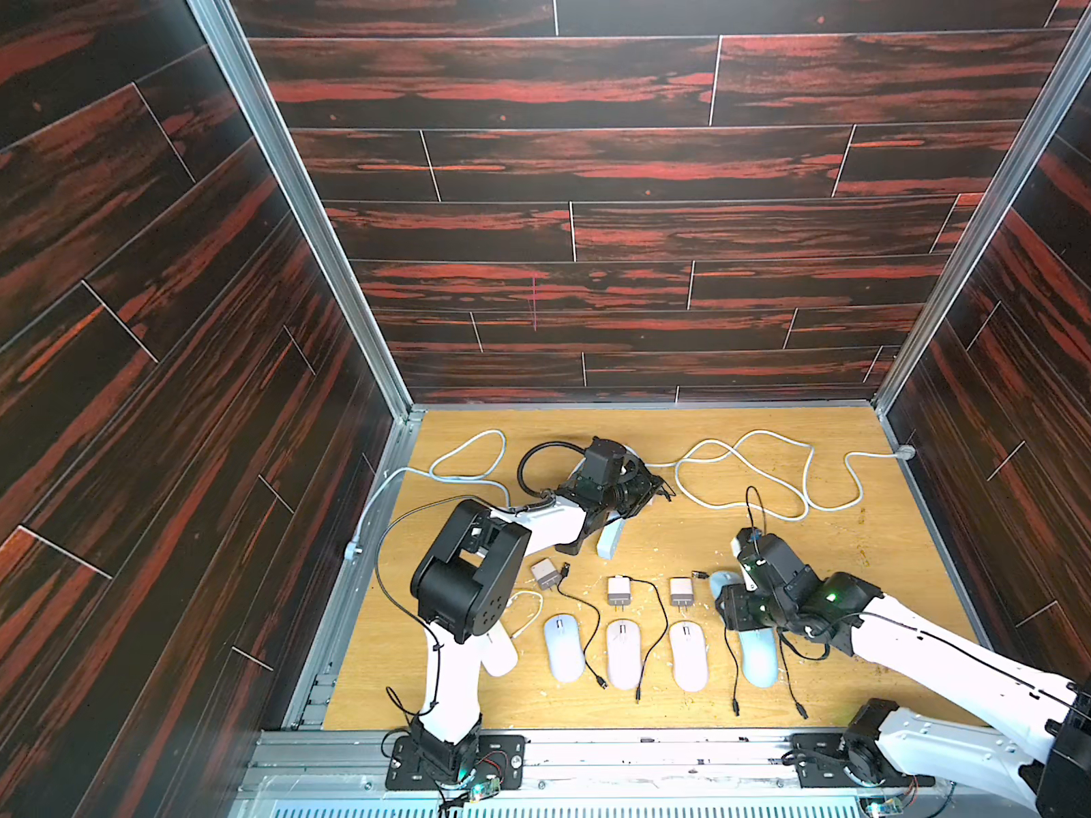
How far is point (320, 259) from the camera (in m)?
0.930
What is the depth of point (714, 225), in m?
0.897
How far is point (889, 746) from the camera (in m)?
0.619
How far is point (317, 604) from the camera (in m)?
0.931
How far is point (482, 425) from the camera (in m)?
1.201
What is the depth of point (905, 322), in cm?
107.9
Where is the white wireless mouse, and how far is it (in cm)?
(498, 655), 86.0 cm
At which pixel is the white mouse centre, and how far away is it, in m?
(562, 632), 0.847 m
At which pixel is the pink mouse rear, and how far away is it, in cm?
(691, 667), 83.4 cm
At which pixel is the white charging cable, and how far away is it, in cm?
(541, 611), 89.7 cm
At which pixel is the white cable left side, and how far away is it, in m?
(353, 550), 1.014 m
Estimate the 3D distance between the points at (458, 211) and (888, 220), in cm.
77.2
